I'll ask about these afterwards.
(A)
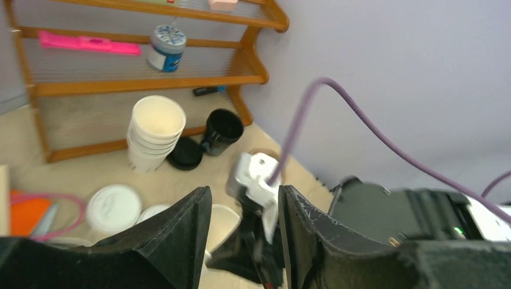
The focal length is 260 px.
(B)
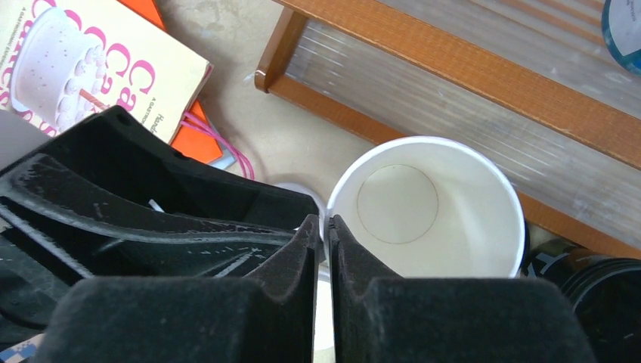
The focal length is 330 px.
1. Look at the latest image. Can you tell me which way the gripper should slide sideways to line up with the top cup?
Right.
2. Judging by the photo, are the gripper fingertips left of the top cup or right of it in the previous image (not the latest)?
Right.
